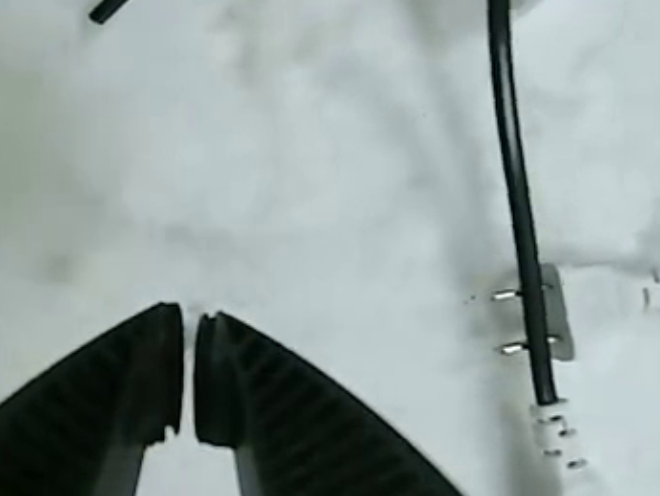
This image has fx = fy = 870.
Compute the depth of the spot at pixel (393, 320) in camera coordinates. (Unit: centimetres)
about 22 cm
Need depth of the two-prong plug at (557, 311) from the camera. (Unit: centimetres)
about 22 cm
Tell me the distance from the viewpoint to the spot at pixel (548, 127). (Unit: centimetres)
about 23 cm
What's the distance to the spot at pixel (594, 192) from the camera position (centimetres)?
about 23 cm
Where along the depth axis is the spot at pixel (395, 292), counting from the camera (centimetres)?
about 22 cm
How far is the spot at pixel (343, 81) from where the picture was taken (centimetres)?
about 22 cm
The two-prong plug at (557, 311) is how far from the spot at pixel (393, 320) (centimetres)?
about 4 cm
